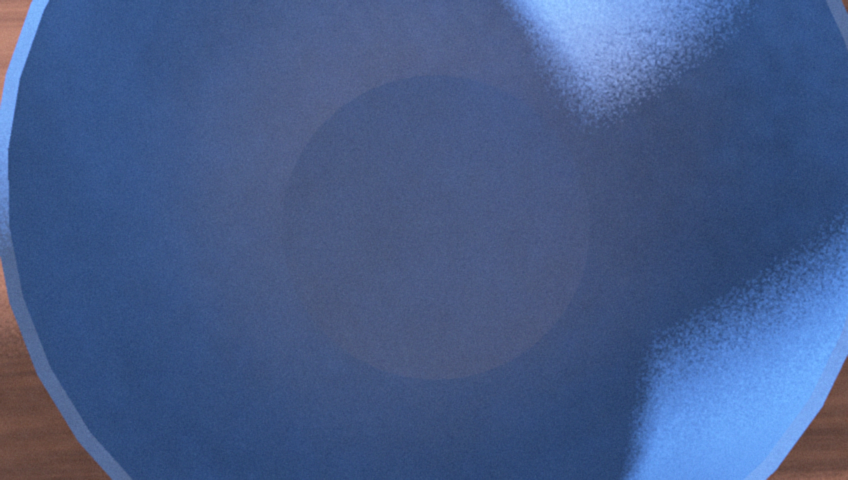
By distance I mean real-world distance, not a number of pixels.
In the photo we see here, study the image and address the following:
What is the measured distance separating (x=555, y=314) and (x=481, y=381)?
0.95 inches

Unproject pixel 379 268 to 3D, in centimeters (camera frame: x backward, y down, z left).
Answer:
(-49.9, 0.7, 1.1)

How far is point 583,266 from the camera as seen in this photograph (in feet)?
1.637

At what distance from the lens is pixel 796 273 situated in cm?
45.8

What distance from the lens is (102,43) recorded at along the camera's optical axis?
1.519 feet

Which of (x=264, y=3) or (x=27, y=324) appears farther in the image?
(x=264, y=3)

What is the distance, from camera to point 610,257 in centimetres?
49.8

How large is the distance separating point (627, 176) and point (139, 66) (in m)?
0.120

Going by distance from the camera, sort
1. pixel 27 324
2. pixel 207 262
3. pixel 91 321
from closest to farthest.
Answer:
1. pixel 27 324
2. pixel 91 321
3. pixel 207 262

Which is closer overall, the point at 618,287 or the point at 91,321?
the point at 91,321

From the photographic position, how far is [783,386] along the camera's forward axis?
441mm

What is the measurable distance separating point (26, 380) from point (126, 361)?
0.161 ft

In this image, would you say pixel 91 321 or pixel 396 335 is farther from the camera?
pixel 396 335

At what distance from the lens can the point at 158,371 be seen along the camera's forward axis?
0.468 m

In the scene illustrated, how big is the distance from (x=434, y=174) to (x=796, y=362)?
0.107 metres

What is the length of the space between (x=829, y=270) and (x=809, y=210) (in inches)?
0.73

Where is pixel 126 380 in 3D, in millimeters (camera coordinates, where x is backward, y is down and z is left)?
(-456, 31, 66)

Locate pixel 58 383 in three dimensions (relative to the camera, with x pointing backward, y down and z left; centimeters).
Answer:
(-42.2, 2.9, 7.5)

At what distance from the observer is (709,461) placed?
445 millimetres

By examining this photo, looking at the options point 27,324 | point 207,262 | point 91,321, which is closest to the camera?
point 27,324

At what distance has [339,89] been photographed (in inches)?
19.87

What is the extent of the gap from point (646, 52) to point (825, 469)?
4.28 inches

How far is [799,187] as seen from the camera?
461 millimetres
